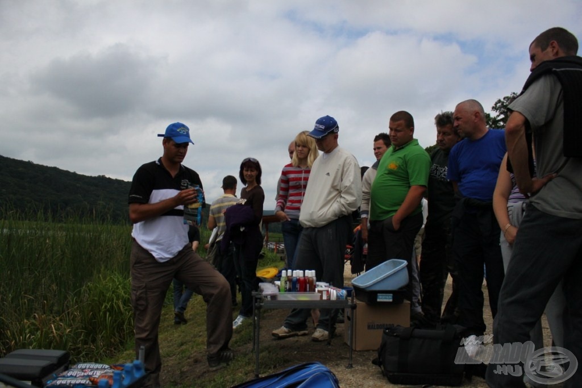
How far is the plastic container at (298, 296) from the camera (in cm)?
461.3
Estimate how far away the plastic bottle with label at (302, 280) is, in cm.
469.9
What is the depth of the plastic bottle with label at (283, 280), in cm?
475.4
